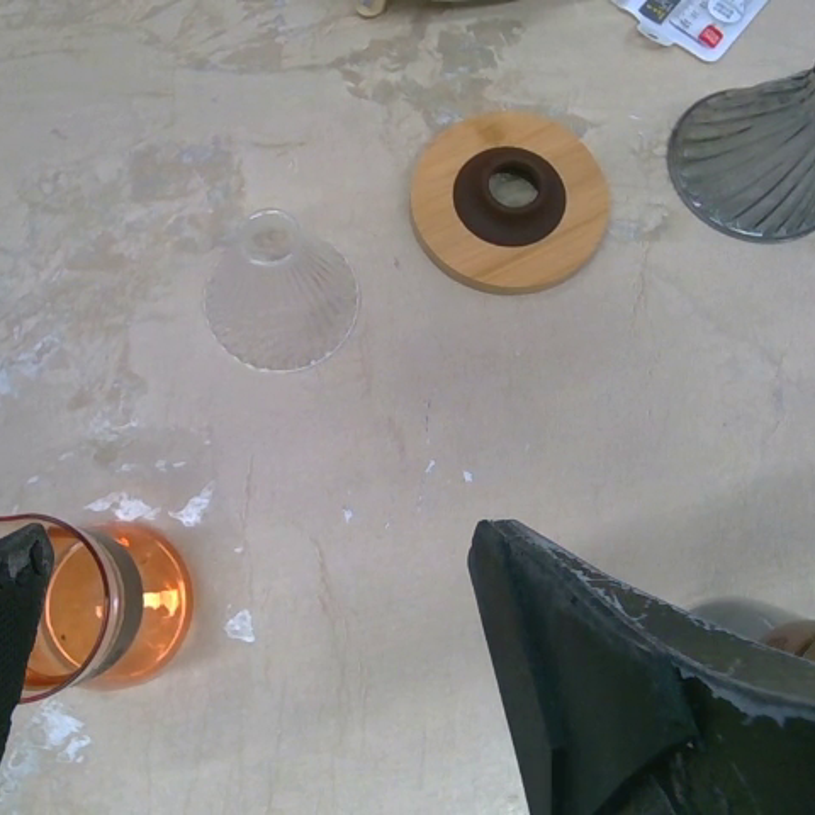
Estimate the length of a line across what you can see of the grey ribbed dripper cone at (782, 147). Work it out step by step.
Actual size ≈ 10.1 cm
Edge pixels: (758, 83), (813, 229)
Size in pixels = √((813 − 758)² + (229 − 83)²) = 156 px
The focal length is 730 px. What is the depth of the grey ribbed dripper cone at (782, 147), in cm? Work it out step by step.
Depth = focal length × actual size ÷ size in pixels = 730 × 10.1 ÷ 156 = 47.3 cm
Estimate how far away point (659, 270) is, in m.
0.442
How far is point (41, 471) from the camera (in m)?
0.425
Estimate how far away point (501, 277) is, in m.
0.431
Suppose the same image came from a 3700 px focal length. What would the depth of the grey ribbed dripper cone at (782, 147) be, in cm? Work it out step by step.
Depth = focal length × actual size ÷ size in pixels = 3700 × 10.1 ÷ 156 = 239.6 cm
